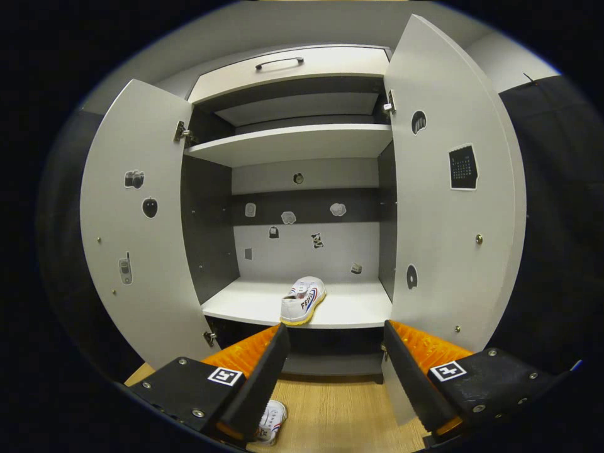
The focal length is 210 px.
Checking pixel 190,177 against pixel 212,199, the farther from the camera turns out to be pixel 212,199.
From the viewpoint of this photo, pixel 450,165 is 5.9 inches away.
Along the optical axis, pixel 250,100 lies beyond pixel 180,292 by 2.4 inches.
